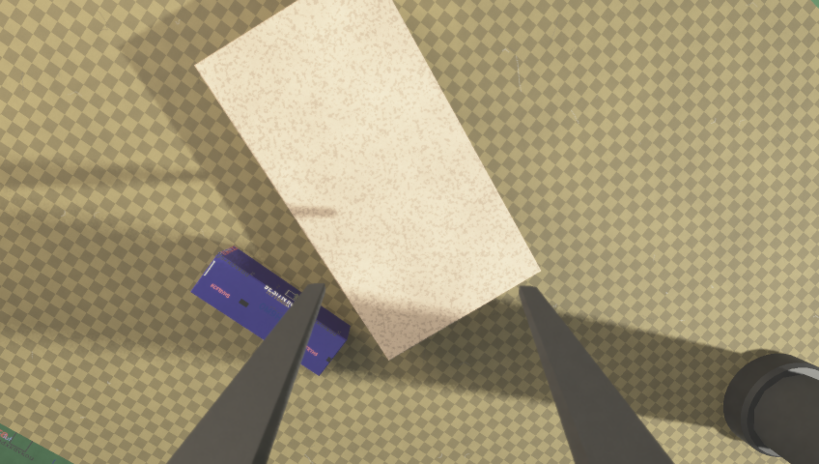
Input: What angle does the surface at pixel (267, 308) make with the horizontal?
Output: 0°.
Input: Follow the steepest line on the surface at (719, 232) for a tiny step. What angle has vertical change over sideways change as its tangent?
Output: 0°.
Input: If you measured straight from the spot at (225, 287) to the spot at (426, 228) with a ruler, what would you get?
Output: 15.1 centimetres.
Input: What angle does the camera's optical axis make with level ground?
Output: 81°.
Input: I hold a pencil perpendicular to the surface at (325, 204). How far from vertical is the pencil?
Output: 0°.
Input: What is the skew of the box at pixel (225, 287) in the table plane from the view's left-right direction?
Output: 37°.
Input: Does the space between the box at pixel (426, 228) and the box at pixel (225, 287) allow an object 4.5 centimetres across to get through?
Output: No.
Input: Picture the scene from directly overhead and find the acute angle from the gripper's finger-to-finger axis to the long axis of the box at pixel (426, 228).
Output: 59°.
